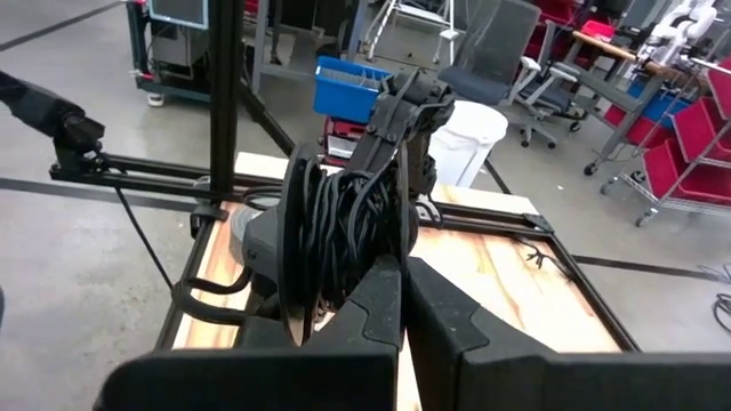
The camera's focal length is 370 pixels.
### From where this photo was taken, how far away is the surface at x=31, y=375?
3 ft.

### How far does the surface at x=39, y=174 lie from the point of view of this shot?
6 ft.

### How far does the surface at x=497, y=81 lie from the point of view of this shot?
10 ft.

### The surface at x=169, y=250 and the disc near x=295, y=251: distance?
5 ft.

### Could you work out the distance between the surface at x=31, y=375 and the surface at x=497, y=81?
10 ft.

### For this image, determine the depth of the surface at x=169, y=250.
5 ft.

### From the camera, how far is the surface at x=127, y=333?
4 ft.

### Estimate the distance from the camera to the surface at x=688, y=321.
7 ft.

